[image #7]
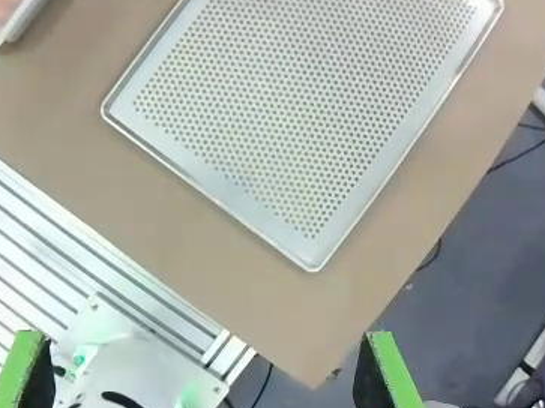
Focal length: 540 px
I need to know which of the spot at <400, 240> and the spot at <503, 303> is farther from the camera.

the spot at <503, 303>

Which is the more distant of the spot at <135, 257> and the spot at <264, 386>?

the spot at <264, 386>

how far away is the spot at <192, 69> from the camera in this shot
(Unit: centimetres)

58.9 centimeters

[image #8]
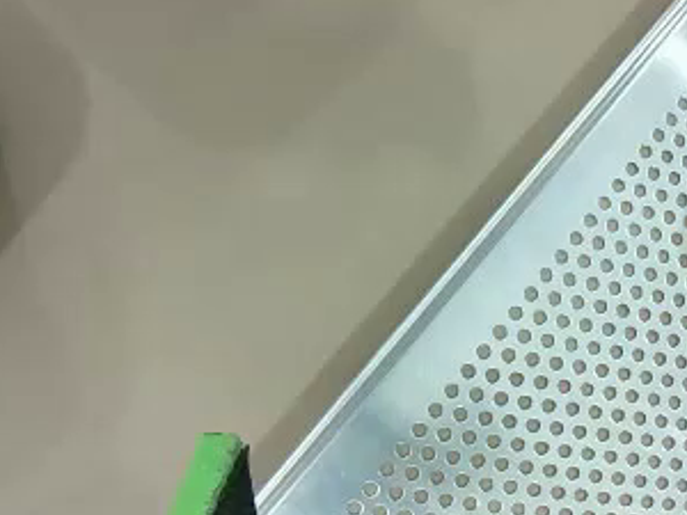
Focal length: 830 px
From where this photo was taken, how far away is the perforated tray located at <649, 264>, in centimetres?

26.7 centimeters

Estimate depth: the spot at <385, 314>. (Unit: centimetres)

26.4 centimeters

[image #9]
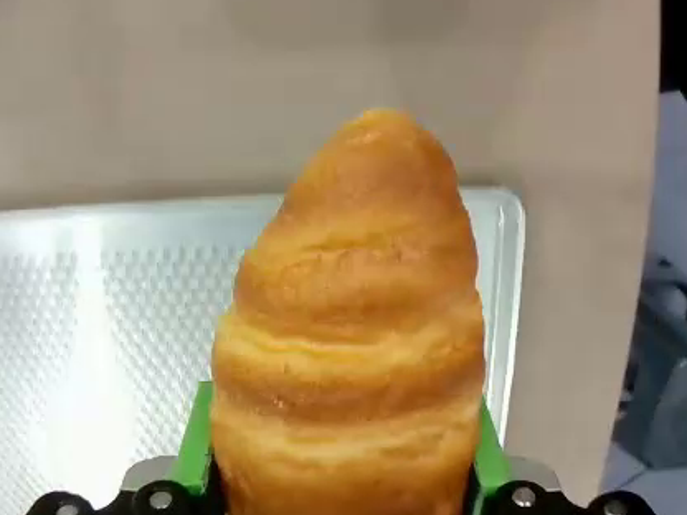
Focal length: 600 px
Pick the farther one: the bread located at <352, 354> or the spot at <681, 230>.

the spot at <681, 230>

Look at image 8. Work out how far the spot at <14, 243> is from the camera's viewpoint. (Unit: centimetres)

26.1 centimeters

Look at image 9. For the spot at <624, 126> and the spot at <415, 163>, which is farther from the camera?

the spot at <624, 126>

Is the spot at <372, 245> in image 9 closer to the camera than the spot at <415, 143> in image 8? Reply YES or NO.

YES

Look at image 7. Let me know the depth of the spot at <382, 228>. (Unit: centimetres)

62.2 centimeters

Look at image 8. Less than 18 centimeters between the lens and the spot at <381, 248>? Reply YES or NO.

NO

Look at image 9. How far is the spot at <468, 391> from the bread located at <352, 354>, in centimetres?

2.5 centimeters

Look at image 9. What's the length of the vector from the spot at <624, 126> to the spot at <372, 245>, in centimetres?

24.7 centimeters

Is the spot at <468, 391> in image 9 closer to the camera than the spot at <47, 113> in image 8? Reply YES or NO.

YES

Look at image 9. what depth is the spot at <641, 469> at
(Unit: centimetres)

150.6 centimeters

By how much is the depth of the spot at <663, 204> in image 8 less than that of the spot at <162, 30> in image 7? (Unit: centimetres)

31.1 centimeters

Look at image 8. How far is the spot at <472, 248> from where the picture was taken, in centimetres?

25.5 centimeters

